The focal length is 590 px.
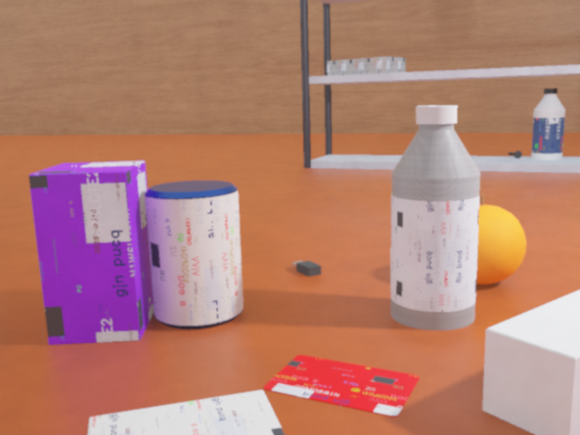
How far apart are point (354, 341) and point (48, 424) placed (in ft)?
0.696

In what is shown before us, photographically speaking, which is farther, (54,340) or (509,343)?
(54,340)

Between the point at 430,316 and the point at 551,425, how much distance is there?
0.155 meters

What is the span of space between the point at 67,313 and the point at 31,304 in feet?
0.394

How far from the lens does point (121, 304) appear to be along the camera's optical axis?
0.441 meters

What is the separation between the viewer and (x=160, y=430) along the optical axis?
0.285 m

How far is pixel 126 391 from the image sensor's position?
14.56 inches

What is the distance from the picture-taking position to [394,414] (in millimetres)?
332

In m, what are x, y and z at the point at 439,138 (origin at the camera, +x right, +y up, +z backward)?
(0.111, 0.059, -0.439)

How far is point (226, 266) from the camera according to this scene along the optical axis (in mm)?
466

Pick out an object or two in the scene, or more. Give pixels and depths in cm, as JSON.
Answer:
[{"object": "card", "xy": [344, 384], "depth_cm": 36.9}, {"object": "box", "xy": [549, 369], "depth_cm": 29.7}, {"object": "plug", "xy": [307, 268], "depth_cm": 59.6}]

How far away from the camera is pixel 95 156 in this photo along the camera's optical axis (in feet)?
6.690

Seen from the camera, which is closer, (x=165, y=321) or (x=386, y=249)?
(x=165, y=321)

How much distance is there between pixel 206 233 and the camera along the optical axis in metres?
0.451

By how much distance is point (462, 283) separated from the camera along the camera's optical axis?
44.7 cm

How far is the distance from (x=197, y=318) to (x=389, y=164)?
1.061 metres

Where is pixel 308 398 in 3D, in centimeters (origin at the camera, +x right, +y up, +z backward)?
(1.1, -10.8, -35.4)

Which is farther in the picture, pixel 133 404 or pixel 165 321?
pixel 165 321
